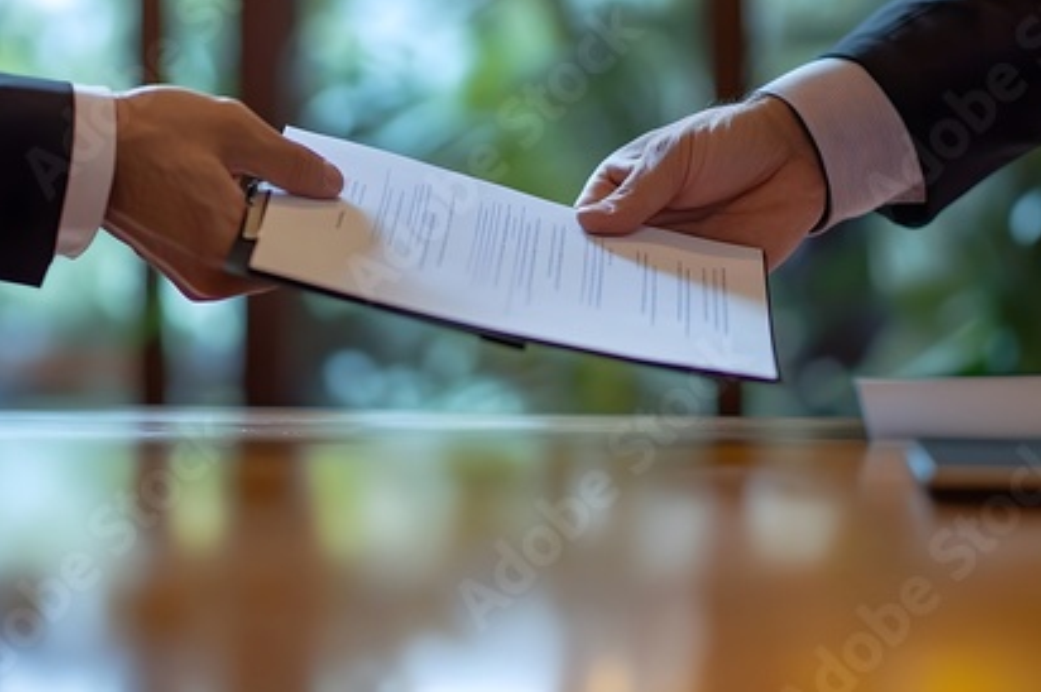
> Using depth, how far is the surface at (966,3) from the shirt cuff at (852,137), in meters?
0.10
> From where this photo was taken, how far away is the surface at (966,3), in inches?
48
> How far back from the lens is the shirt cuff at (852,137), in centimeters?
118
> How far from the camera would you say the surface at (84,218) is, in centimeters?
103
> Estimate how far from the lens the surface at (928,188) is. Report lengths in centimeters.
121
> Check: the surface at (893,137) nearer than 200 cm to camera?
Yes
